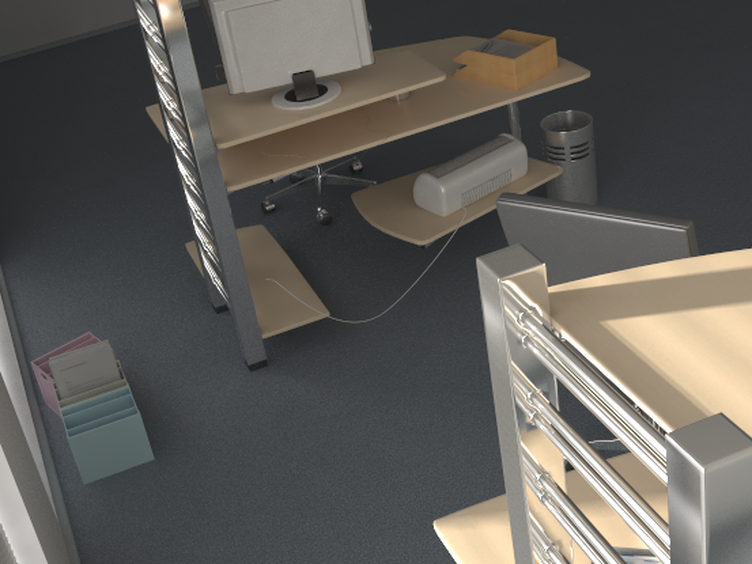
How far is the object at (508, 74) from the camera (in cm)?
445.4
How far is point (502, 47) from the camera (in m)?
4.430
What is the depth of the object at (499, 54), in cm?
442.5
